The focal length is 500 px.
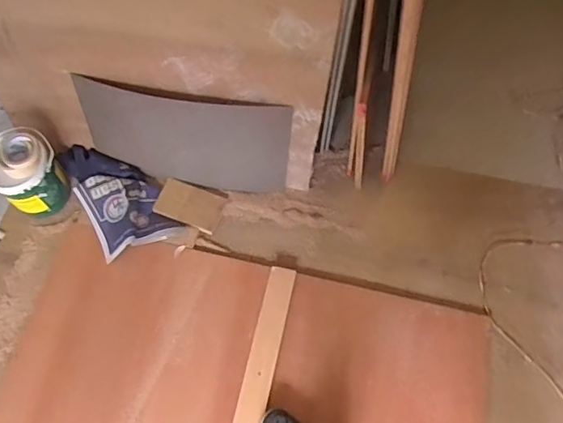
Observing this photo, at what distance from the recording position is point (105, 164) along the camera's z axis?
1489 millimetres

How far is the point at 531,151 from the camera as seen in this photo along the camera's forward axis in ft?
5.27

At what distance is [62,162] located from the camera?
1.50m

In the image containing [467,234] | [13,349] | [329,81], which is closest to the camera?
[329,81]

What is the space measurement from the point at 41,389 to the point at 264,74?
0.96m

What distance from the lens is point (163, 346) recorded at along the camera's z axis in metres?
1.31

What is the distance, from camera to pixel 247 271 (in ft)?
4.62

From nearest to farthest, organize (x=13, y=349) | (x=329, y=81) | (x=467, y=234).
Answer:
(x=329, y=81)
(x=13, y=349)
(x=467, y=234)

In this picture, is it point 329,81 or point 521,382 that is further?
point 521,382

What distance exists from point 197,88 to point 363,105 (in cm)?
40.8

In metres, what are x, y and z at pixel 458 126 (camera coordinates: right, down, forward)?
(0.557, -0.269, 1.616)

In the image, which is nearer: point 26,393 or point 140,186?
point 26,393

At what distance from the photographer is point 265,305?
1359mm

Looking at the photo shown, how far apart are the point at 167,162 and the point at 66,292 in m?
0.46

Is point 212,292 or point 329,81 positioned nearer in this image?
point 329,81

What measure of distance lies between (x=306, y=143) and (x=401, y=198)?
338 millimetres

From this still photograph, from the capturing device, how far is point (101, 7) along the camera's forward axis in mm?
1084

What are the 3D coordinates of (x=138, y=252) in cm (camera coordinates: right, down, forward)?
(-39.5, 11.3, 138.3)

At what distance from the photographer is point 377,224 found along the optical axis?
147.0cm

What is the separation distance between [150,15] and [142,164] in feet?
1.60

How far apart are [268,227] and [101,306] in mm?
510

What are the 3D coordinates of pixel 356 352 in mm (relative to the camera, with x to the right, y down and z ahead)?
(195, 368, 1326)

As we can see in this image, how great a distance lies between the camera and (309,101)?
1229mm
